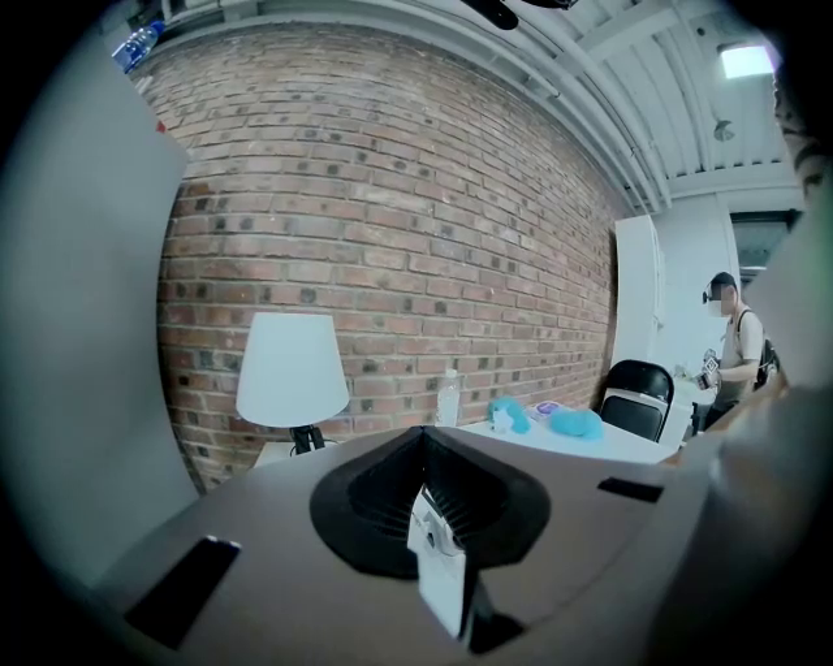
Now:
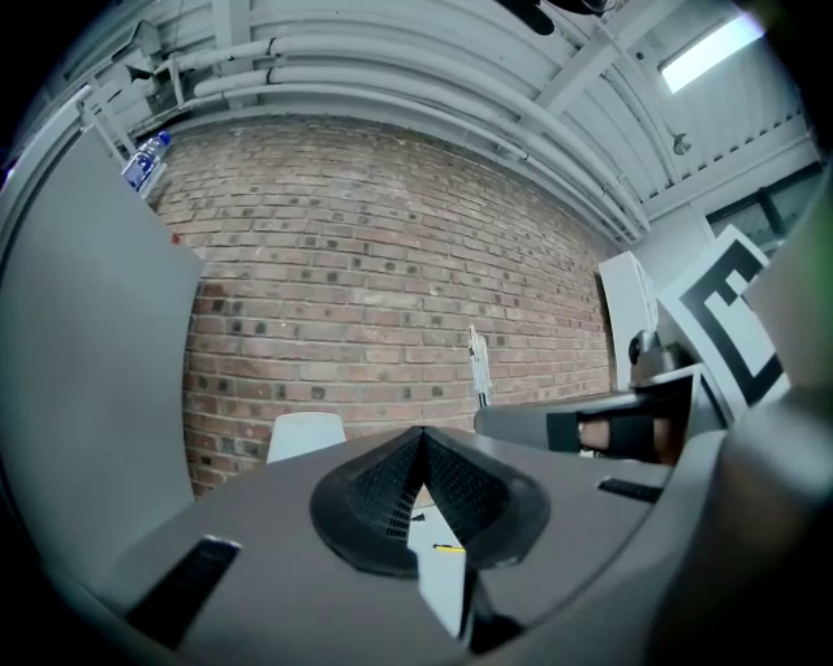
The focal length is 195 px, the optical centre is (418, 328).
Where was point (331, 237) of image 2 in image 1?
[335, 130]
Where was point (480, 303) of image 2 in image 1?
[495, 223]
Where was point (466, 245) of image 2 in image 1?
[486, 160]
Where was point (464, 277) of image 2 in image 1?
[480, 192]
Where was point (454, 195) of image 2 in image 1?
[477, 111]
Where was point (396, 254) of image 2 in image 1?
[407, 154]
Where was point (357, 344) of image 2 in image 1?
[356, 243]
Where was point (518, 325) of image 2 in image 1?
[531, 256]
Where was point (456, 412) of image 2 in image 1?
[458, 333]
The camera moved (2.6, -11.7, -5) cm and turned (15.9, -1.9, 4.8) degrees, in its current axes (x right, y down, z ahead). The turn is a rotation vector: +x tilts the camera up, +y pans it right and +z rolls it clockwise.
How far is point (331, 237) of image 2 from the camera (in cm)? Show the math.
Match in image 1: (335, 130)
Lens distortion: too large to triangulate
Depth by eye ≈ 59.8 cm
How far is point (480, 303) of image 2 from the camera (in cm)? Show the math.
Match in image 1: (495, 223)
Lens distortion: too large to triangulate
Depth by eye ≈ 73.9 cm
